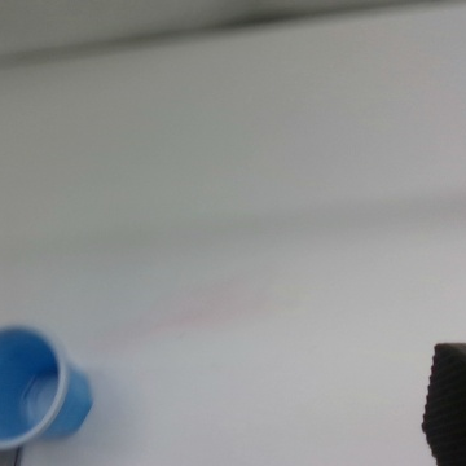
<question>How far is the cup at (20, 394) beyond where the jaws currently end, along the gripper axis (millimeters)? Return JSON.</question>
<answer>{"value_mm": 235}</answer>
<question>sideways offset the cup at (20, 394) vs gripper
(Unit: millimeters) Return JSON. Count right as positive.</question>
<answer>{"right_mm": -110}</answer>
